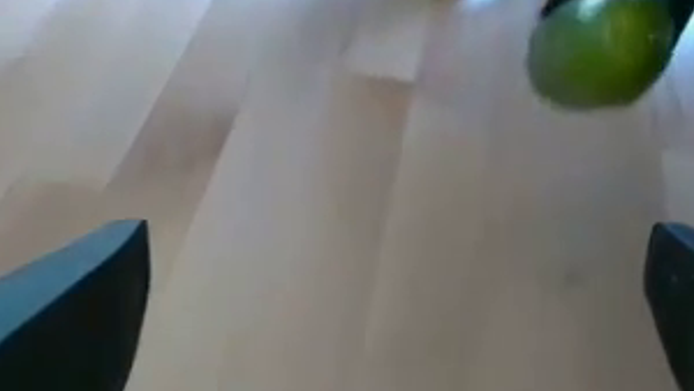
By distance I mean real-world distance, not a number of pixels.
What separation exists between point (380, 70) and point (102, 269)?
0.377 metres

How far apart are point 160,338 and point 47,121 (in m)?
0.350

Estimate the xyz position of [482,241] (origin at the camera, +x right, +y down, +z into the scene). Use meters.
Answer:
(0.067, 0.022, 0.375)

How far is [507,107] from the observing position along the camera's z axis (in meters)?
0.441

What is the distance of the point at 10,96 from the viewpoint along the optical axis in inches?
16.55

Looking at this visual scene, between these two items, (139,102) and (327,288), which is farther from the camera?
(139,102)

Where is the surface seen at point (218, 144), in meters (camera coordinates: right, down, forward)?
(-0.070, -0.028, 0.406)

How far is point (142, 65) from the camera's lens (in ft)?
1.457

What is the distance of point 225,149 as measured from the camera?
0.404m

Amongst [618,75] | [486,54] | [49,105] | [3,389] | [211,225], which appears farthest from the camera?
[486,54]

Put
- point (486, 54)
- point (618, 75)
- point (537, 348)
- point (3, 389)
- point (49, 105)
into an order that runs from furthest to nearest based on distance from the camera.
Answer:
point (486, 54)
point (49, 105)
point (537, 348)
point (618, 75)
point (3, 389)

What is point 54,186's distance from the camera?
0.380m

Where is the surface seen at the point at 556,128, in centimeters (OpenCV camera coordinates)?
(12.0, -3.9, 43.1)

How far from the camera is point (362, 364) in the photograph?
1.076ft

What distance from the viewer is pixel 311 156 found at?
406 millimetres

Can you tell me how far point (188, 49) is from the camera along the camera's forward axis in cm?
45.7

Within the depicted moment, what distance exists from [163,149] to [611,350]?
24.3cm

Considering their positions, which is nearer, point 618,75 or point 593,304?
point 618,75

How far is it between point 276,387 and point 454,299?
0.299 ft

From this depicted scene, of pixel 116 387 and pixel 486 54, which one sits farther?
pixel 486 54

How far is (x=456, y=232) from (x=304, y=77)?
0.455 ft

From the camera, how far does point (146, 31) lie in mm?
466

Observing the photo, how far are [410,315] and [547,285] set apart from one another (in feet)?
0.224
